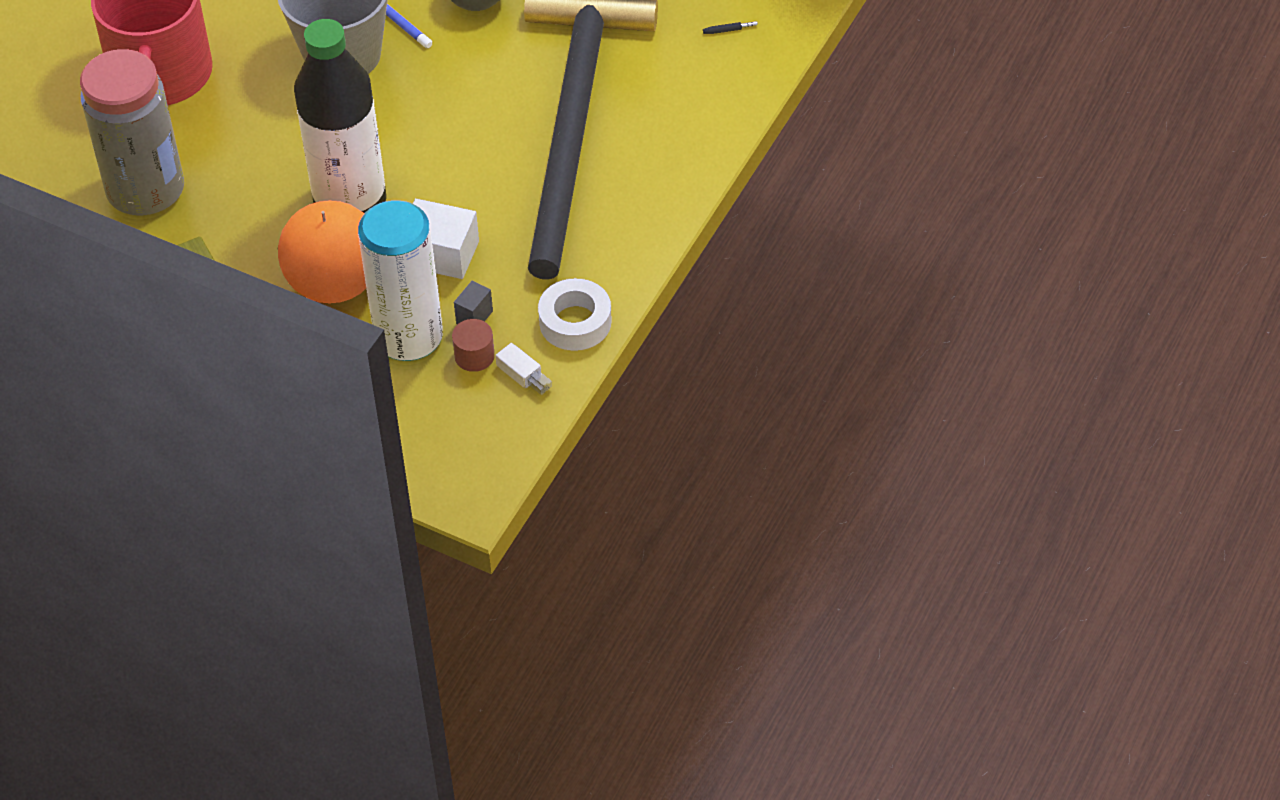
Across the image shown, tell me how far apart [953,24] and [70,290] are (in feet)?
5.354

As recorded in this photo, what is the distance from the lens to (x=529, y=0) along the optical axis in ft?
7.647

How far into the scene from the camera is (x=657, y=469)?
2.824 meters

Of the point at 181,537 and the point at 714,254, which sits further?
the point at 714,254

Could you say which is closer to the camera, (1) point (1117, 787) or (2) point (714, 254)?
(1) point (1117, 787)

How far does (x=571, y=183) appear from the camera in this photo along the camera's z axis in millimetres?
2215

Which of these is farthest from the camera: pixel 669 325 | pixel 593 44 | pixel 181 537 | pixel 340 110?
pixel 669 325

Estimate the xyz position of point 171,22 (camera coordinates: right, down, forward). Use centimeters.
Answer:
(-39.5, -31.8, 233.9)

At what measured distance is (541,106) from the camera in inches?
90.24

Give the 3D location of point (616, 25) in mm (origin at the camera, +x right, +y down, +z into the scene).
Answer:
(-20, -314, 2331)

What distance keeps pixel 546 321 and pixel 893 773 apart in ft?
2.300

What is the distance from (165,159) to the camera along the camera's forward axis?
7.183 feet

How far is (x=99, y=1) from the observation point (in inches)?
89.55

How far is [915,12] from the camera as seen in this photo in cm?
320.7

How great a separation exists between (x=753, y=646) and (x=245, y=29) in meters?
0.787

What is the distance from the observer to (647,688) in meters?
2.668

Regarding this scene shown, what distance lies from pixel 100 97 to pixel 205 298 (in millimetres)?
477

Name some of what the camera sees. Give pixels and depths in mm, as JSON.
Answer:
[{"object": "hammer", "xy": [574, 109], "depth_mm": 2255}, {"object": "mug", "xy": [166, 43], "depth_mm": 2248}]
